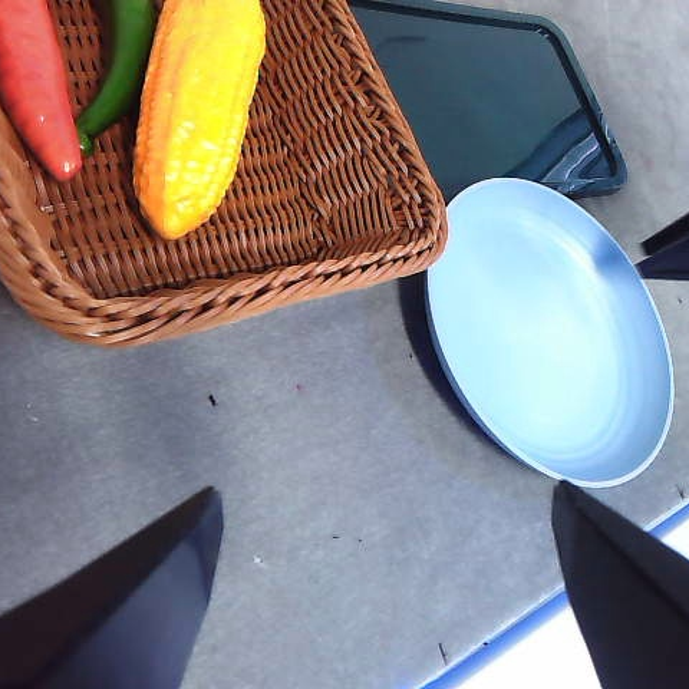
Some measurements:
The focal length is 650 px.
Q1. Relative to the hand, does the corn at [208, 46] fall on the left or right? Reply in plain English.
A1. Left.

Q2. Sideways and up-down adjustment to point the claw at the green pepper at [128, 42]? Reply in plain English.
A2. Shift it 0.119 m left and 0.096 m up.

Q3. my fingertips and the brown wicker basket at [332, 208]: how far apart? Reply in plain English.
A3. About 0.243 m straight-line.

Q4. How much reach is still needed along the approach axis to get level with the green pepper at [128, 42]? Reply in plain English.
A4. 0.220 m forward.

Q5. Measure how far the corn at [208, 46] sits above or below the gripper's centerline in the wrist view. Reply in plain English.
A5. 0.093 m up.

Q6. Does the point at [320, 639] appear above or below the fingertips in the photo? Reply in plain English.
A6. The point at [320, 639] appears below the fingertips in the photo.

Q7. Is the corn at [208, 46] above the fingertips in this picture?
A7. Yes.

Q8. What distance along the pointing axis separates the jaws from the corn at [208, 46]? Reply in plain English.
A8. About 0.209 m, forward only.

